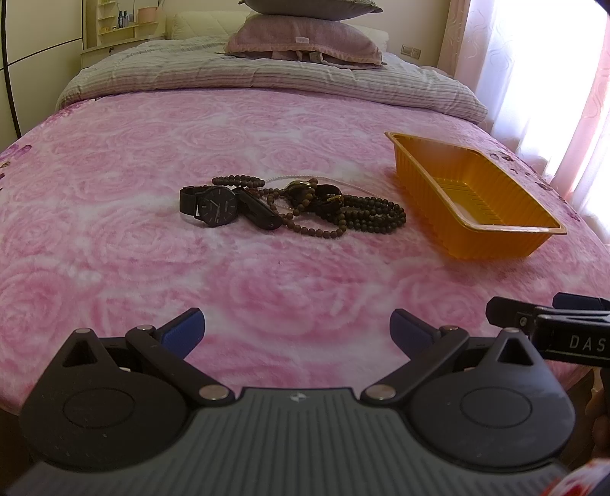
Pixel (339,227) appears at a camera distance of 11.9 inches.
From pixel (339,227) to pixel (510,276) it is 8.6 inches.
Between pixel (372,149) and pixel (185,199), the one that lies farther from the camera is pixel (372,149).
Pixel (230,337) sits 7.3 inches from the camera.
